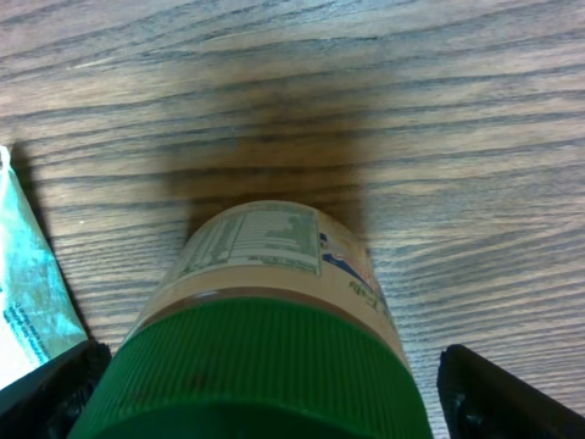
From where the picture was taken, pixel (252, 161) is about 12.4 cm away.
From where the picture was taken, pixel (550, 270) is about 13.6 cm away.
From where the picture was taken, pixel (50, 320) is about 13.0 cm away.
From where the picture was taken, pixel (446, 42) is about 11.2 cm away.
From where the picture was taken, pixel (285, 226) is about 10.5 cm away.
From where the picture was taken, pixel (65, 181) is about 12.7 cm away.
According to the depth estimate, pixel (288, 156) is 12.4 cm from the camera.
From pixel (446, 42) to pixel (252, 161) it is 6.5 cm.
